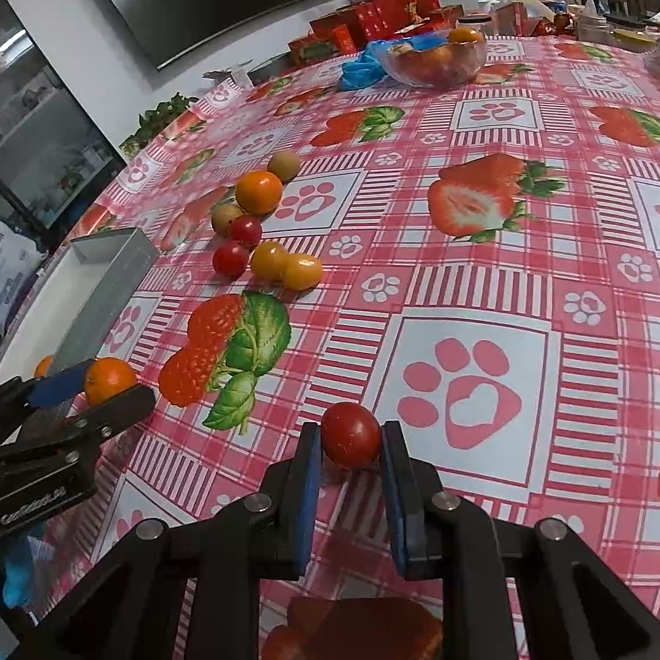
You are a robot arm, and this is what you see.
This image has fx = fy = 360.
> Taking image rows numbered from the bottom, is the row of the yellow tomato @ (304,268) minus the row of the orange @ (110,376) positive or negative?
positive
> Suppose the robot picks up the orange @ (110,376), then the red tomato @ (349,428). Which way does its hand move between the picks, right or left?
right
> If a robot asked for the rightmost of the orange @ (110,376) and the red tomato @ (349,428) picked the orange @ (110,376), did it make a mistake?
yes
